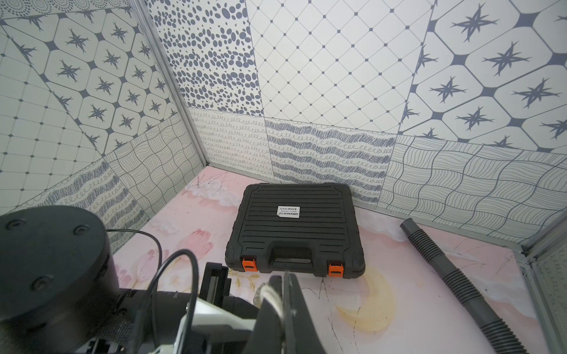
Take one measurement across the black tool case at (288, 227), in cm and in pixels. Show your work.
True size ≈ 35.8 cm
Endpoints: (234, 224), (358, 232)
Size in pixels = √((358 − 234)² + (232 − 224)²) = 124 px
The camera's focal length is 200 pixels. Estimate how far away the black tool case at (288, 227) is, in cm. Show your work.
Depth = focal length × true size ÷ size in pixels = 200 × 35.8 ÷ 124 = 57.7 cm
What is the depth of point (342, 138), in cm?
60.6
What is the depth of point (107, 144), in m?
0.640
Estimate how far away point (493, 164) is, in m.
0.472
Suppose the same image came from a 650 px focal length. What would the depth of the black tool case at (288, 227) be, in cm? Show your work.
Depth = focal length × true size ÷ size in pixels = 650 × 35.8 ÷ 124 = 187.7 cm
